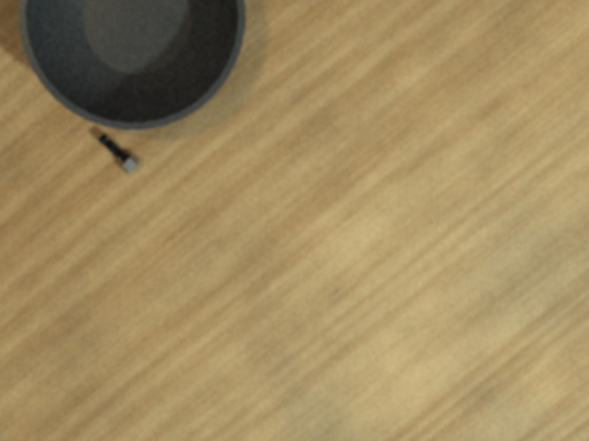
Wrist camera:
Q1. Distance from the bowl at (132, 15) to the spot at (339, 255)? Reply in plain English.
A1. About 6 inches apart.

Q2. What is the depth value of the bolt at (124, 157)? Reply in plain English.
A2. Close to 13 inches.

Q3. How far does the bolt at (124, 157) sit from the spot at (384, 249)? Reply in plain English.
A3. Around 5 inches.

Q4. The spot at (29, 265) from the spot at (243, 335), distance? Reply in plain English.
A4. It comes to 4 inches.

Q5. How far into the scene is the bowl at (132, 15), counting from the camera? Reply in plain English.
A5. It's roughly 13 inches from the lens.

Q6. distance camera the spot at (243, 335)
Reply in plain English.
A6. I'd say 14 inches.

Q7. Please compute the straight-line distance between the spot at (565, 242) and the spot at (222, 295). Reply in plain English.
A7. My estimate is 6 inches.

Q8. Estimate depth: the spot at (339, 255). Reply in plain English.
A8. It's about 14 inches away.

